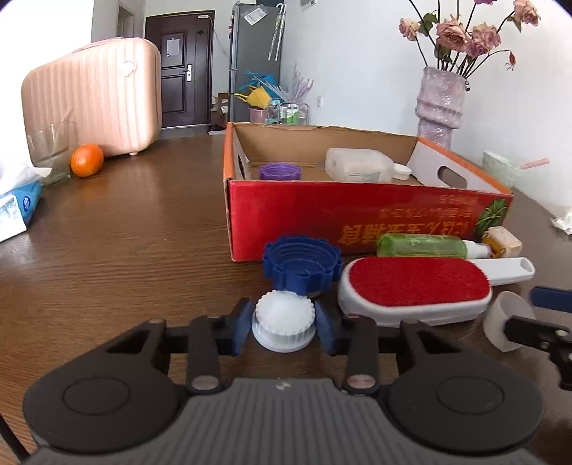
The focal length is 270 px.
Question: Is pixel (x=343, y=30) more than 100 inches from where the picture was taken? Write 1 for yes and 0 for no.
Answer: 0

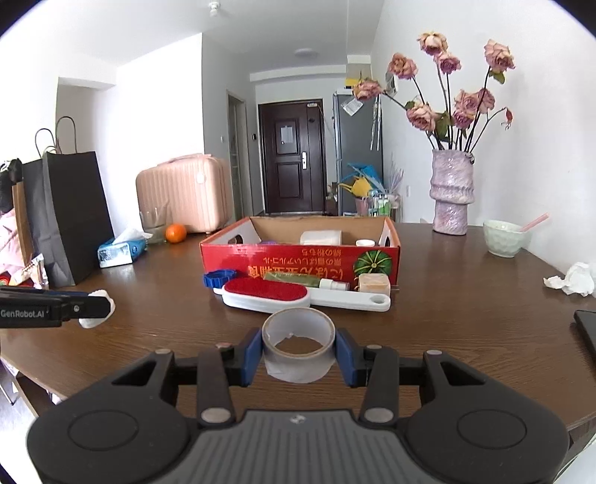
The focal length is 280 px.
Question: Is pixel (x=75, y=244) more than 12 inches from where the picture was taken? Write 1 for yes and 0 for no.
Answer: 1

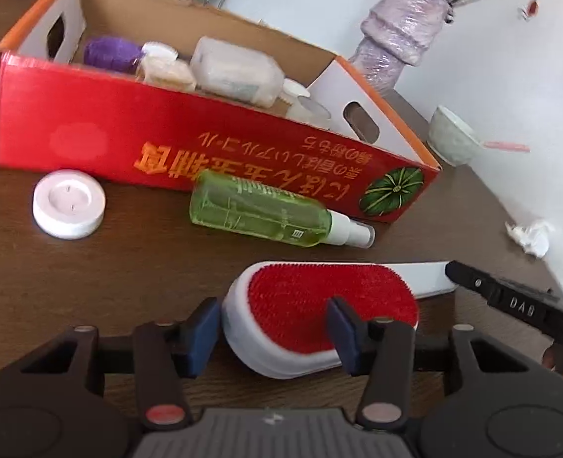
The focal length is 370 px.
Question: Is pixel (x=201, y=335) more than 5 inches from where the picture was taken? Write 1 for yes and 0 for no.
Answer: 0

